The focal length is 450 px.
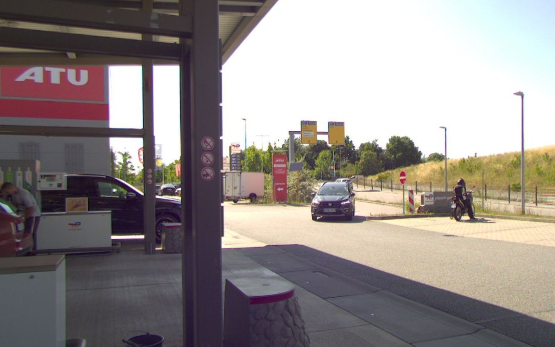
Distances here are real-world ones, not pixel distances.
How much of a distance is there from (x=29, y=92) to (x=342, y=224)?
20.9m

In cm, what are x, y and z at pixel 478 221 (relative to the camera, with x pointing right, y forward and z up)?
(776, 1697, -180)

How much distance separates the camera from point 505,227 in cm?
1490

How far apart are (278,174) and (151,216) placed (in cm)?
2225

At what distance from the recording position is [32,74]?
2732cm

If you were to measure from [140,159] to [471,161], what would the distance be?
163 feet

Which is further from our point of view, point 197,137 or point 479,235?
point 479,235

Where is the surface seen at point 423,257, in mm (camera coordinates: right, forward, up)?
(3017, 9136, -1679)

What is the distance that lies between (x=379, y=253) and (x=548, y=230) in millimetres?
7397

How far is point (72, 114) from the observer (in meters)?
28.0

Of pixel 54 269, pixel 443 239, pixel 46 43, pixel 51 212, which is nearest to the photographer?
pixel 46 43

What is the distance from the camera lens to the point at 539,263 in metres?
8.18

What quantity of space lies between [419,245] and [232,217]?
11.1 m

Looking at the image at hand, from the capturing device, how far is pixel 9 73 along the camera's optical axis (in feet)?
88.4

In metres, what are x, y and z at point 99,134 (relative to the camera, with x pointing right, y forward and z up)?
(-4.05, 10.46, 0.85)

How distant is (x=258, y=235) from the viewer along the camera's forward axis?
45.0 feet

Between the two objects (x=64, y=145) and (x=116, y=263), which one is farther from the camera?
(x=64, y=145)

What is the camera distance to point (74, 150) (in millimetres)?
27964

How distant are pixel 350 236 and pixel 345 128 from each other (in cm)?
4845

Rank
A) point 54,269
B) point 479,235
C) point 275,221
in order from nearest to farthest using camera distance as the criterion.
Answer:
point 54,269 < point 479,235 < point 275,221

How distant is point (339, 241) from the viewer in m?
12.0

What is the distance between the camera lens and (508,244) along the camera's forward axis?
35.8 feet

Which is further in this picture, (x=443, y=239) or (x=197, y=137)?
(x=443, y=239)
